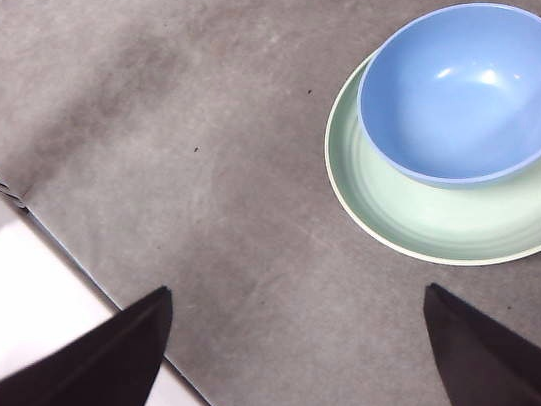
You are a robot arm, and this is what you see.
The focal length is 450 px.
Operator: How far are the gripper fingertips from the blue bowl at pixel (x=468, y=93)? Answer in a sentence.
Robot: The gap between the jaw tips and the blue bowl at pixel (x=468, y=93) is about 28.6 centimetres.
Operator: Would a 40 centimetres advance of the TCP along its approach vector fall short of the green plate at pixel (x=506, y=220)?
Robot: no
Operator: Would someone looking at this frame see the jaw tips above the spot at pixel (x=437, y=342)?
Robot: Yes.
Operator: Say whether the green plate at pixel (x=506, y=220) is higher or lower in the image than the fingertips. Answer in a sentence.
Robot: In the image, the green plate at pixel (x=506, y=220) appears higher than the fingertips.
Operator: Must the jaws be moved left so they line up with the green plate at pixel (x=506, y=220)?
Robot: no
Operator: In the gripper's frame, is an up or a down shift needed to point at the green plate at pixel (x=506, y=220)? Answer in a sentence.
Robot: For pointing at the green plate at pixel (x=506, y=220), the required vertical shift in the gripper's frame is down.
